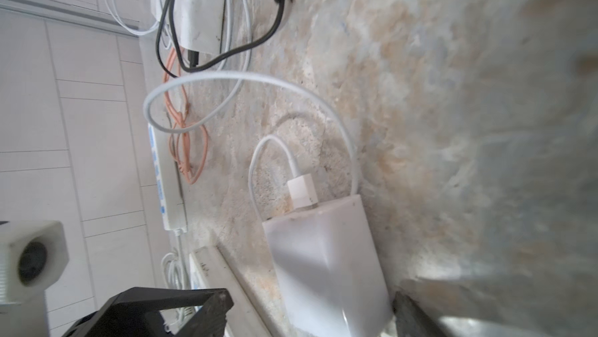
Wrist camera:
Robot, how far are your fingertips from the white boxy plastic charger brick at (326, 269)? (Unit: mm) The distance separating the white boxy plastic charger brick at (326, 269) from the fingertips is 23 millimeters.
